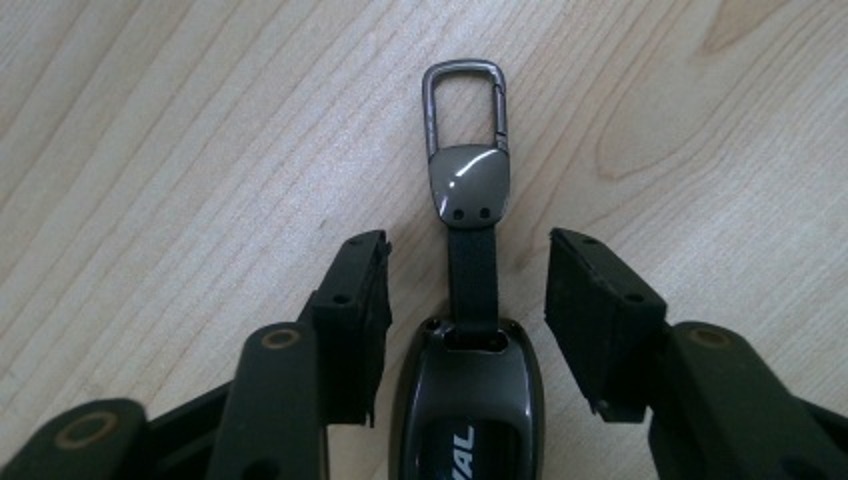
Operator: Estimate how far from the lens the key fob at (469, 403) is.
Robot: Approximately 11.2 centimeters.
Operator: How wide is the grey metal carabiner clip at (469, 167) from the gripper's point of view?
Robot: About 2.1 centimeters.
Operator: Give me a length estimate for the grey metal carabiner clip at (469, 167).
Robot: Roughly 4.3 centimeters.
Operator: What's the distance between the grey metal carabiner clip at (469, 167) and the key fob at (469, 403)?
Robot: Around 6.1 centimeters.
